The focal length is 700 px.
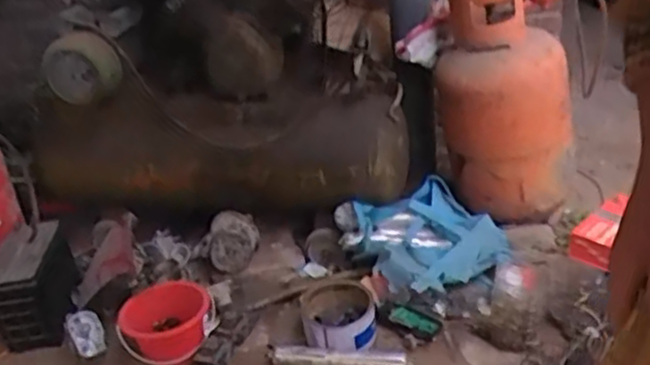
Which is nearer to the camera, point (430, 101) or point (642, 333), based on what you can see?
point (642, 333)

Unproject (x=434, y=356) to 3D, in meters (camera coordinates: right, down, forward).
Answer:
(0.217, 0.345, 1.392)

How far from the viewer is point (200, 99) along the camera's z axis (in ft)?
6.046

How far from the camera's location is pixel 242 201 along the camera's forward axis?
1817mm

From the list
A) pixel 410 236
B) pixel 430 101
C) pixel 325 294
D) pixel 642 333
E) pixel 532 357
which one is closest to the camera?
pixel 642 333

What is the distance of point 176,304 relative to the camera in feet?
4.941

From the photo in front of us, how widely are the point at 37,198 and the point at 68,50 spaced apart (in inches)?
15.80

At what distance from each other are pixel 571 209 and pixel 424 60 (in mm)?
573

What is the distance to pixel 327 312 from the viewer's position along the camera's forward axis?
149.3 centimetres

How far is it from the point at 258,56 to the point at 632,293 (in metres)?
1.402

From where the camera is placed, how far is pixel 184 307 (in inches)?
59.16

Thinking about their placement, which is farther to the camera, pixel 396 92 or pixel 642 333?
pixel 396 92

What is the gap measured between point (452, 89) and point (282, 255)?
0.594m

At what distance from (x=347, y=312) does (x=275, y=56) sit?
683 millimetres

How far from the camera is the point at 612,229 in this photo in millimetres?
1344

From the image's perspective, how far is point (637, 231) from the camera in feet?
1.536

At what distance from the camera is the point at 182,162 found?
182.0cm

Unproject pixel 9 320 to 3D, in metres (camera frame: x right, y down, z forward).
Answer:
(-0.680, 0.297, 1.524)

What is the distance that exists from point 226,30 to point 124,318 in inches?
29.44

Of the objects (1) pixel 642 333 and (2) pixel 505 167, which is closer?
(1) pixel 642 333

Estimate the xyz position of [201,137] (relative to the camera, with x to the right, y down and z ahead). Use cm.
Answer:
(-31.9, -11.7, 182.3)

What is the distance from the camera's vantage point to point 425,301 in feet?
5.133

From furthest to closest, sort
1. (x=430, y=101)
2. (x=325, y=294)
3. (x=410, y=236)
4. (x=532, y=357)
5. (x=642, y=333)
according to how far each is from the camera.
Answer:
(x=430, y=101) → (x=410, y=236) → (x=325, y=294) → (x=532, y=357) → (x=642, y=333)
